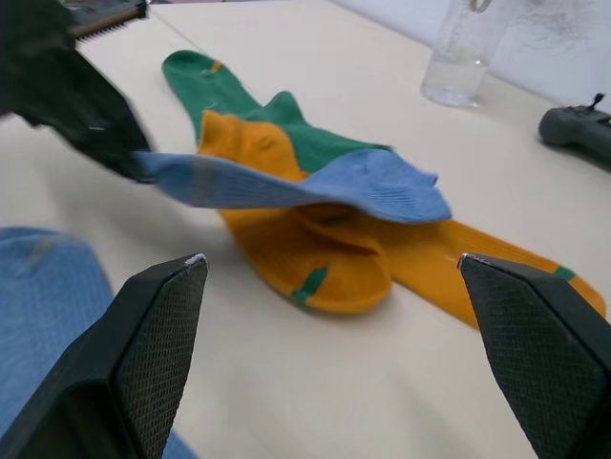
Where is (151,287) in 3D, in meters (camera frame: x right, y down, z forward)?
(-0.030, 0.012, 0.074)

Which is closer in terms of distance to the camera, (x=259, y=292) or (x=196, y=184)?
(x=196, y=184)

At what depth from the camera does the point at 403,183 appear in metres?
0.28

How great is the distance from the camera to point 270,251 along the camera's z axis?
0.23 meters

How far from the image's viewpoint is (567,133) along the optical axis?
1.309 feet

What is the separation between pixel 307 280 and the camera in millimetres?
216

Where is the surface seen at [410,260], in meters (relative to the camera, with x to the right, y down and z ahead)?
(0.069, 0.021, 0.244)

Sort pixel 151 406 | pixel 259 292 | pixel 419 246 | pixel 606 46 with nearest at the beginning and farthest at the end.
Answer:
1. pixel 151 406
2. pixel 259 292
3. pixel 419 246
4. pixel 606 46

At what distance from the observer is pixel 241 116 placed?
0.35 metres

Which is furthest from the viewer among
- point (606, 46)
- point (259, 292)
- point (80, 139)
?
point (606, 46)

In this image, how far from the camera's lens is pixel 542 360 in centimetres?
6.9

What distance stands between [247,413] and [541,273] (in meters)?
0.14

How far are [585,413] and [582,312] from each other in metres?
0.02

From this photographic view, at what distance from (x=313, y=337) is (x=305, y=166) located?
0.514 feet

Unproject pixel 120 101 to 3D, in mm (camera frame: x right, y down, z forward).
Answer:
(-87, -59, 174)

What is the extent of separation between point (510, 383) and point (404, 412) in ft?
0.36

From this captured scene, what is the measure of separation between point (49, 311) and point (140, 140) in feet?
0.32

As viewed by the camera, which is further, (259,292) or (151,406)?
(259,292)

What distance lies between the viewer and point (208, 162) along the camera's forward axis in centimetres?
16.9

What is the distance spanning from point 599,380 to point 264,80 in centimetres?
43.7

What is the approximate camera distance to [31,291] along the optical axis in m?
0.19

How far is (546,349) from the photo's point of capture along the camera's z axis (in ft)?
0.22

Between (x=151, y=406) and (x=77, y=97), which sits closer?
(x=151, y=406)
